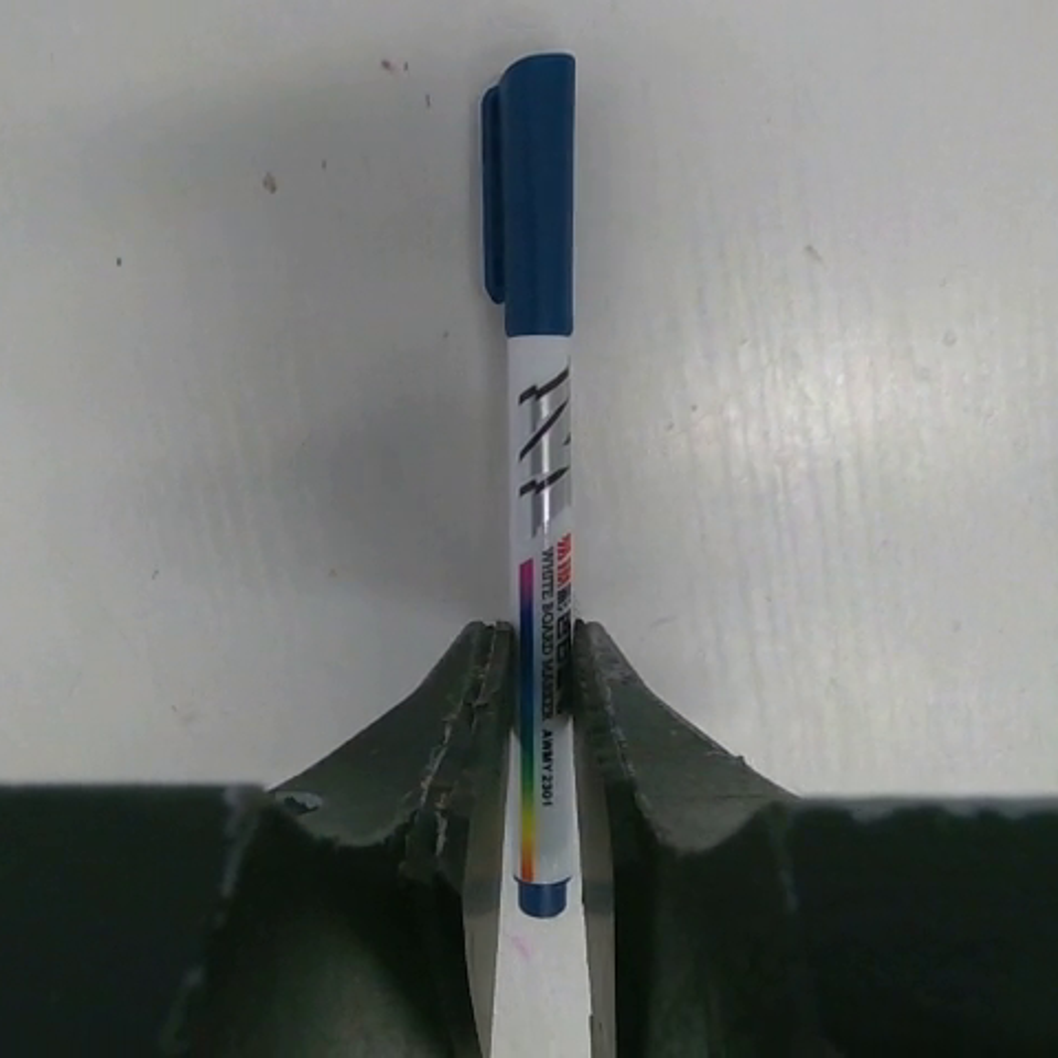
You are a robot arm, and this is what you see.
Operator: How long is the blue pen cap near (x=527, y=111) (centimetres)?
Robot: approx. 4.1 centimeters
